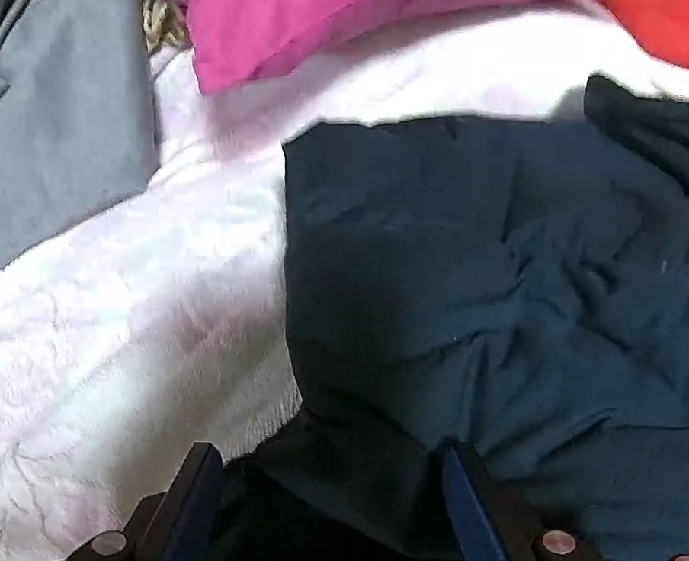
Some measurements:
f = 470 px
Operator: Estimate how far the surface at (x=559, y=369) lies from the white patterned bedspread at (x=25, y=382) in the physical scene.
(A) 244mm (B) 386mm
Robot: A
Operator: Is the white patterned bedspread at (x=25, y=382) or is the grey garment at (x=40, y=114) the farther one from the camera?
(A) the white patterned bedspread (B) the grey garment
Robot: B
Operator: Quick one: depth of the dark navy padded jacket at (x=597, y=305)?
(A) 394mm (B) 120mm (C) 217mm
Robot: B
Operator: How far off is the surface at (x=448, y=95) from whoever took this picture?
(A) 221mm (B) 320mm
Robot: B
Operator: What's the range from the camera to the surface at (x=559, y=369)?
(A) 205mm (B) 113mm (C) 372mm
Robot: B
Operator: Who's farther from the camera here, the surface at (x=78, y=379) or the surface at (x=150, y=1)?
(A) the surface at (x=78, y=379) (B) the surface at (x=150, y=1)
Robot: B
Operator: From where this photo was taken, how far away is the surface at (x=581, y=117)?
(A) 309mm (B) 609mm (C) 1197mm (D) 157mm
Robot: A
